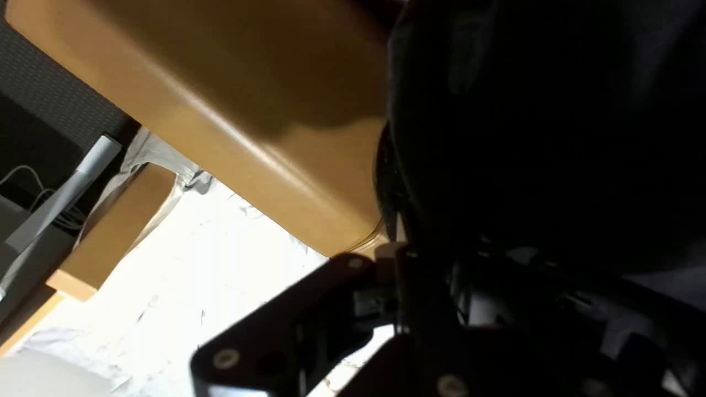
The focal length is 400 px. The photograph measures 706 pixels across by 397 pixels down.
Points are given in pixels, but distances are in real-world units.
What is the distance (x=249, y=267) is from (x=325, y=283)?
0.984 m

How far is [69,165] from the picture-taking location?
189.7cm

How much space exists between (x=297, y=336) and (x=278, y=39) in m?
0.580

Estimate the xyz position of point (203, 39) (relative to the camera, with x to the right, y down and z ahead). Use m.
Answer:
(-0.204, -0.215, 0.543)

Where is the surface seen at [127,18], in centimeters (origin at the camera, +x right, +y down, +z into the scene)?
(-28.3, -22.5, 50.3)

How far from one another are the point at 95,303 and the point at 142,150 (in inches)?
32.05

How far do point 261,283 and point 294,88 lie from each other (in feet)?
2.105

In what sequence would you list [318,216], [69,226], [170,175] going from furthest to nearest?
[69,226], [170,175], [318,216]

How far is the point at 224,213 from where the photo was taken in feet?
3.027

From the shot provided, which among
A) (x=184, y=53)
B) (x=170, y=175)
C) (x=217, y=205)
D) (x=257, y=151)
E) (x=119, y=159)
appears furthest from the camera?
(x=119, y=159)

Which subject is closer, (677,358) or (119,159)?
(677,358)

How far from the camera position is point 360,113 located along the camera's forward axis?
671mm

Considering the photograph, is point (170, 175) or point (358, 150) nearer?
point (358, 150)

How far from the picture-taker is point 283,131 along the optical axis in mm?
603

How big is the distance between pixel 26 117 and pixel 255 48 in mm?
1707

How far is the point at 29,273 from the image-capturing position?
188.0cm

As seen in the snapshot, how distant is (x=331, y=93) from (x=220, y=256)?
0.585m

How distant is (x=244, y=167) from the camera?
62.5 centimetres

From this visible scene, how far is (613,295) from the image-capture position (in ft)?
0.350

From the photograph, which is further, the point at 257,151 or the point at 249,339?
the point at 257,151

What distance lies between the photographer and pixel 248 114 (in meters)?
0.577

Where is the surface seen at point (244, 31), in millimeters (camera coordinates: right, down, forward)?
(-157, -238, 572)

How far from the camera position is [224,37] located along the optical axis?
1.828 ft
